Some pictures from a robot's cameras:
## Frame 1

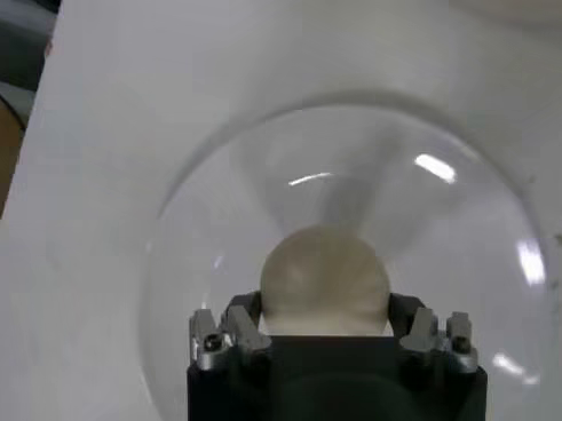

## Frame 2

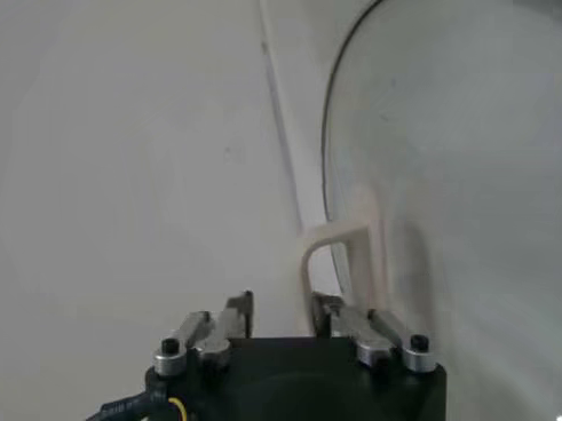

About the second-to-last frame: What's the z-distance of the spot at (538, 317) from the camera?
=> From the lens, the spot at (538, 317) is about 12.2 in away.
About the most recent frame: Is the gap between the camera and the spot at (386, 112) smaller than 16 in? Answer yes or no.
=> Yes
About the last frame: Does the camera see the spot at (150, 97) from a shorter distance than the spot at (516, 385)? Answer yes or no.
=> No
